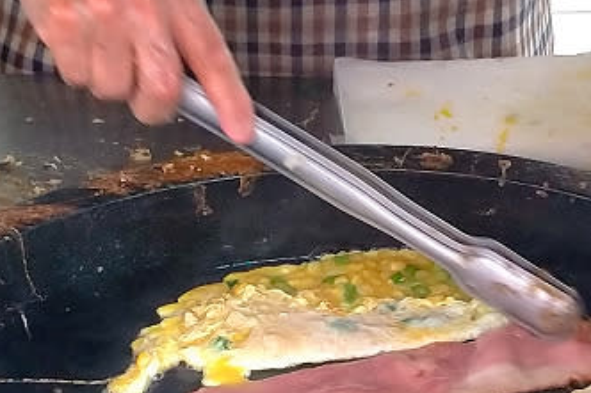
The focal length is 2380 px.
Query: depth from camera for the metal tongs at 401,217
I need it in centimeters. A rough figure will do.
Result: 115
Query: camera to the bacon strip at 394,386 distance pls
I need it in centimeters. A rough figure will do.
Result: 122
